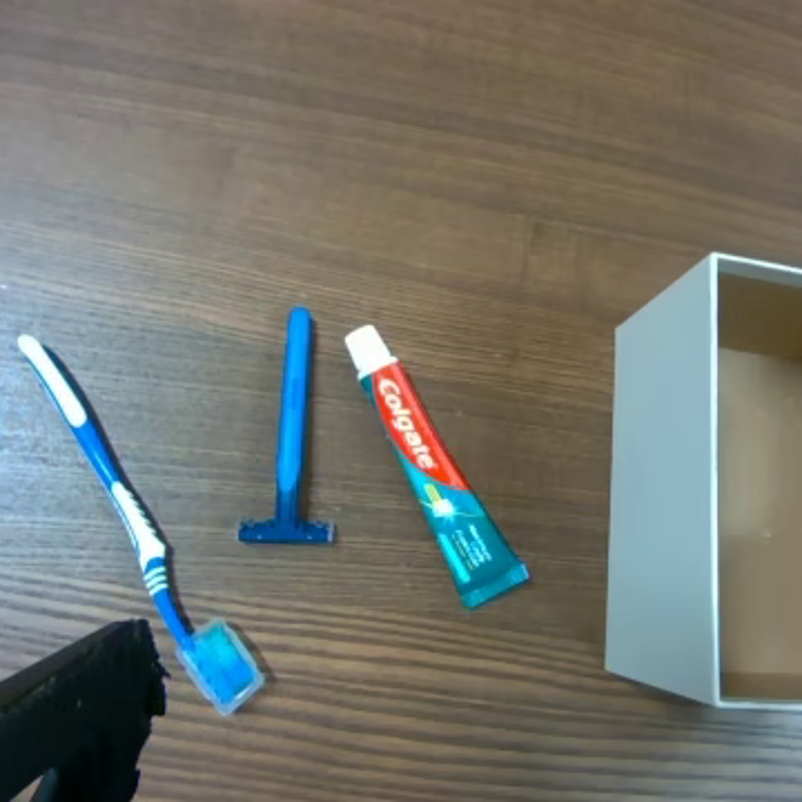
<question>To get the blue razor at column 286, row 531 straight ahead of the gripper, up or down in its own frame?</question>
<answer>down</answer>
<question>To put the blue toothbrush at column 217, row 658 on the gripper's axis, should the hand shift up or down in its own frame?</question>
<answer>down</answer>
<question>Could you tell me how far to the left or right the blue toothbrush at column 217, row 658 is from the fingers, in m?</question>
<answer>0.123 m to the left</answer>
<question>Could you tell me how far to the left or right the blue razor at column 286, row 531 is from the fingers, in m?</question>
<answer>0.100 m to the left</answer>
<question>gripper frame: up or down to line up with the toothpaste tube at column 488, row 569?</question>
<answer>down</answer>
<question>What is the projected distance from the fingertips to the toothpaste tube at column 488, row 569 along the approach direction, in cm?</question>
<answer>about 20.6 cm</answer>
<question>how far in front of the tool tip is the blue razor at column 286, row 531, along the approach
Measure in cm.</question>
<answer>about 19.8 cm</answer>
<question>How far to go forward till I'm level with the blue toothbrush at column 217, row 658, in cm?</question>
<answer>about 15.7 cm</answer>
